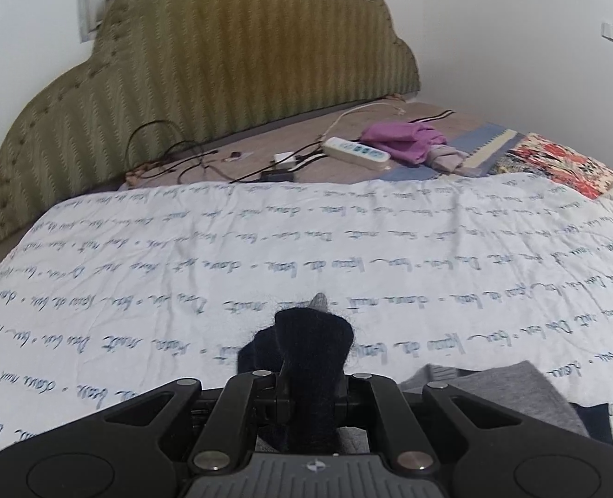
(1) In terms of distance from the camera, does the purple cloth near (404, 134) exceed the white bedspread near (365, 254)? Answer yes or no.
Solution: yes
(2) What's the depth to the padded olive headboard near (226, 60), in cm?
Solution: 88.9
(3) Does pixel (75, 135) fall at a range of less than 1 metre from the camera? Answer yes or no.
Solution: yes
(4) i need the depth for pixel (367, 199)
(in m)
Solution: 0.563
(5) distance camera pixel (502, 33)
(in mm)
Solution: 1400
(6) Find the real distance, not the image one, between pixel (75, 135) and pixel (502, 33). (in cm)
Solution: 199.1
